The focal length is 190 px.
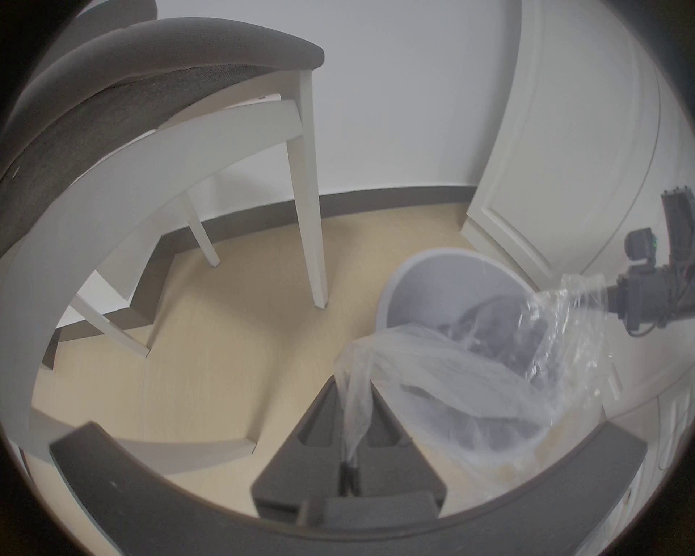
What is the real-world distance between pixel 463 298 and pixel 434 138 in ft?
2.052

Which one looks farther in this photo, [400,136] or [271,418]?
[400,136]

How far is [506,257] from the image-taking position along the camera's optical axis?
474 millimetres

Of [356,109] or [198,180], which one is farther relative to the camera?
[356,109]

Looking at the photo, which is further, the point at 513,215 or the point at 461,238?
the point at 461,238

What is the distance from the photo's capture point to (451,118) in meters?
0.486

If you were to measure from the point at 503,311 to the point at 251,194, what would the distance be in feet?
2.177

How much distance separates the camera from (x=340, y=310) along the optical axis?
1.427ft

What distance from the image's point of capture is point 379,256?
0.551 meters

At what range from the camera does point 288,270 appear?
19.92 inches

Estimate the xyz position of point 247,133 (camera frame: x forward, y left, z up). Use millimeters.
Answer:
(108, 75, 108)

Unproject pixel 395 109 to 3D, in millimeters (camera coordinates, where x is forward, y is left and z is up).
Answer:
(436, -145, 514)

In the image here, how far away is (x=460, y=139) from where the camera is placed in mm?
554

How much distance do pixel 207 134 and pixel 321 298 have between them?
0.347 m

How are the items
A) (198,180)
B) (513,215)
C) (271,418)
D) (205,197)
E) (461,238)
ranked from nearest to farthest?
(198,180) → (271,418) → (513,215) → (205,197) → (461,238)

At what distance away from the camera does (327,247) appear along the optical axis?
571 millimetres

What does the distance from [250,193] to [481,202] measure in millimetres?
738

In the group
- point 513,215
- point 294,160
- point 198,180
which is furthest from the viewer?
point 513,215

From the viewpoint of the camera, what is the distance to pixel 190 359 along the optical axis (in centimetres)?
33.2

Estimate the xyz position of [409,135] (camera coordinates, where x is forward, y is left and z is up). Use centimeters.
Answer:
(51.4, -20.7, 47.8)

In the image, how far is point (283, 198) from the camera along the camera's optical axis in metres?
0.561

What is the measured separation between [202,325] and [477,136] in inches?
45.27

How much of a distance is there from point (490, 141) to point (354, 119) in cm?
63.7
